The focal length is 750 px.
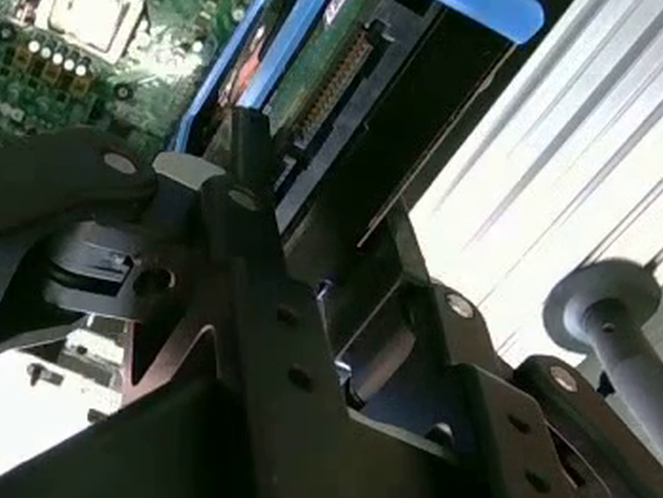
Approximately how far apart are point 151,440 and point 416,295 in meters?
0.065

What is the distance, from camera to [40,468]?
65 mm

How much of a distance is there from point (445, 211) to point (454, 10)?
395mm

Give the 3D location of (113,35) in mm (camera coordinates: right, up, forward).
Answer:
(-124, 122, 414)

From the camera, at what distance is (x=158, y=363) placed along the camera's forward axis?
103 millimetres

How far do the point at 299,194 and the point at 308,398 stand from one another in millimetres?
64

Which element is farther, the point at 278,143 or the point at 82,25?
the point at 82,25

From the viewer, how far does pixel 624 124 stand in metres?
0.489

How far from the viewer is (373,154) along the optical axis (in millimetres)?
136

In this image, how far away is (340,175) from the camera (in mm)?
138

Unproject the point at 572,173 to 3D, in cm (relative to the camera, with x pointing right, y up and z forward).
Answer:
(15.5, 4.9, 50.7)

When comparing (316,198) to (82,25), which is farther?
(82,25)

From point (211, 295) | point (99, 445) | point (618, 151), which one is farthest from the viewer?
point (618, 151)

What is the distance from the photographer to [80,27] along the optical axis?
1.341 feet

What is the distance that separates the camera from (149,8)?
0.412 meters

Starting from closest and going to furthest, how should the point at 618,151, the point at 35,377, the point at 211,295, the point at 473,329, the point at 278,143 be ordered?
1. the point at 211,295
2. the point at 473,329
3. the point at 278,143
4. the point at 35,377
5. the point at 618,151

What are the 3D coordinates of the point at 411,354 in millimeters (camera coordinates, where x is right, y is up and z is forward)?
(12, -17, 121)

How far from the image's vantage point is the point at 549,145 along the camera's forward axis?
1.622 ft

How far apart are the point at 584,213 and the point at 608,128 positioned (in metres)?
0.063

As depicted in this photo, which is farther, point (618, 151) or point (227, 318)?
point (618, 151)

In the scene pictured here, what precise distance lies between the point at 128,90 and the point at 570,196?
295mm

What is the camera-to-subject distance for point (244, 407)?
76mm
